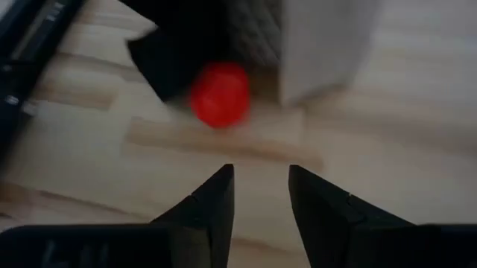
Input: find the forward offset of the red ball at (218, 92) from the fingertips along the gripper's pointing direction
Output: 0.112 m
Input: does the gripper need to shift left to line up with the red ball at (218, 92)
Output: yes
